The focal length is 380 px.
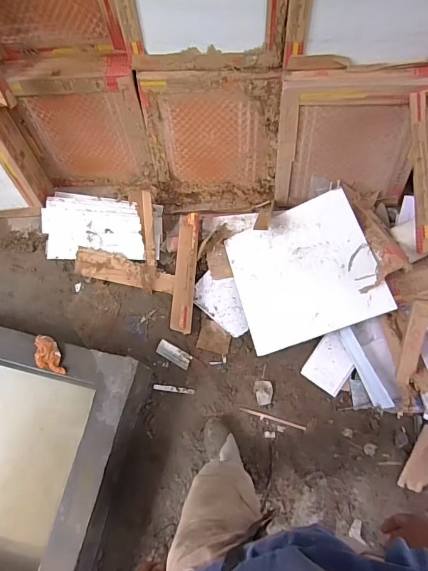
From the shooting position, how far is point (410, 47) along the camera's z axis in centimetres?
128.0

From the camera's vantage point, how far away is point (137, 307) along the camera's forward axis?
1.645 meters

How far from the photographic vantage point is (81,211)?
177.5cm

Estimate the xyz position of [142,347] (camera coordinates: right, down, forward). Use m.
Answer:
(-0.290, 0.252, 1.571)

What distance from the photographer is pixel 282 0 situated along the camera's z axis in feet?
3.898

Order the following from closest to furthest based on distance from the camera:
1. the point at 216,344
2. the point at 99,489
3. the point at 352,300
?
the point at 99,489, the point at 352,300, the point at 216,344

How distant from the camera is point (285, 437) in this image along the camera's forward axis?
1434 millimetres

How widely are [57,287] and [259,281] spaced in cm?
91.6

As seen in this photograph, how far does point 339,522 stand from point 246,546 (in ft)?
3.562

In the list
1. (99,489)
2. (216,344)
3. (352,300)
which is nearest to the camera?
(99,489)

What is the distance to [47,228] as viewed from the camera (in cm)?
180.6

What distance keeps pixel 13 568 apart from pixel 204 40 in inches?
76.68

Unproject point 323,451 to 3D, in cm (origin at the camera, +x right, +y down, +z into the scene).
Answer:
(40.6, 61.2, 142.1)

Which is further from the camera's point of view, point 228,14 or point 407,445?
point 407,445

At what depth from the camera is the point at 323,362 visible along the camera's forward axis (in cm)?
147.9

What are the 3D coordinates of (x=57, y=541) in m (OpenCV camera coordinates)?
(-0.480, 0.784, 1.176)

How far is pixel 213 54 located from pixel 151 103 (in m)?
0.294

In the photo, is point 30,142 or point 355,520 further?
point 30,142

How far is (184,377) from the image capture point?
4.959 feet

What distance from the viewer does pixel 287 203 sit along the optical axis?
170.4cm

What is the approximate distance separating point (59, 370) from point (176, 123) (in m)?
1.048

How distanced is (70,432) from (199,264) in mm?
810
